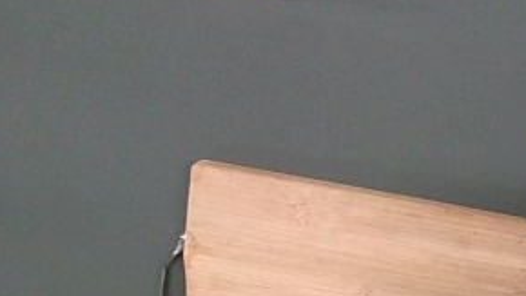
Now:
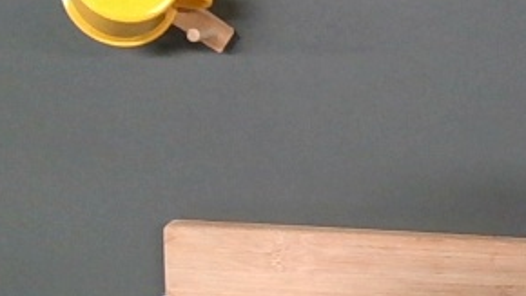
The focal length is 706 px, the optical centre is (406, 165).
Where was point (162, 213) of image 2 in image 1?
[192, 153]
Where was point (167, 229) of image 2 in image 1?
[195, 168]
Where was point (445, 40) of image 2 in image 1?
[501, 9]
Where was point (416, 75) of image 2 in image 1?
[466, 41]
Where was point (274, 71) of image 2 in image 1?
[322, 20]
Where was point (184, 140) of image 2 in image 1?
[222, 80]
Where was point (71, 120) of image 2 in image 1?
[113, 46]
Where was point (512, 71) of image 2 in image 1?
out of view
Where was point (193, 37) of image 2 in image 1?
out of view
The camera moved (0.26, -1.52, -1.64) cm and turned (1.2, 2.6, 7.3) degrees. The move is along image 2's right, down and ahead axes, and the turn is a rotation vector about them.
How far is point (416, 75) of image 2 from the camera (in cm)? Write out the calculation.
In image 1: (466, 41)
Lens distortion: small
Corrected for the turn = (466, 41) rotated by (-1.2, -2.6, -7.3) degrees = (419, 52)
Disparity in y = 52 - 75 = -23 px
Pixels from centre = 52 - 165 = -113 px
Depth = (focal length · move down - pixels from centre · move ahead) / disparity = (706 · (-1.52) - (-113) · (-1.64)) / (-23) = (-1073.12 - 185.32) / (-23) = -1258.44 / (-23) = 54.7 cm
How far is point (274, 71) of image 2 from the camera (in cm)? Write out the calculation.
In image 1: (322, 20)
Lens distortion: small
Corrected for the turn = (322, 20) rotated by (-1.2, -2.6, -7.3) degrees = (273, 48)
Disparity in y = 48 - 71 = -23 px
Pixels from centre = 48 - 165 = -117 px
Depth = (focal length · move down - pixels from centre · move ahead) / disparity = (706 · (-1.52) - (-117) · (-1.64)) / (-23) = (-1073.12 - 191.88) / (-23) = -1265 / (-23) = 55.0 cm
